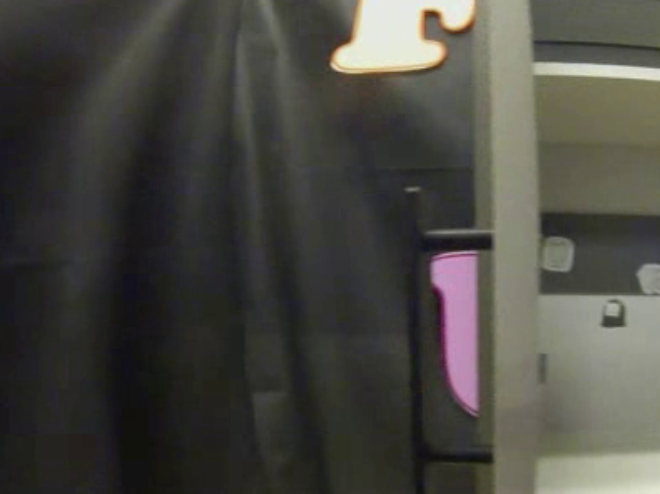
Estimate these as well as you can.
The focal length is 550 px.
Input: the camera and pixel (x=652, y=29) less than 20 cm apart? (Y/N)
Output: N
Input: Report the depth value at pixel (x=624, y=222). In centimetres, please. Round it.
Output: about 61 cm
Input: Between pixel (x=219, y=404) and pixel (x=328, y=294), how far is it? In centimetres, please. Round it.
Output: about 25 cm
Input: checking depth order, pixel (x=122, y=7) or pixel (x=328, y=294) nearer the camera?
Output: pixel (x=122, y=7)
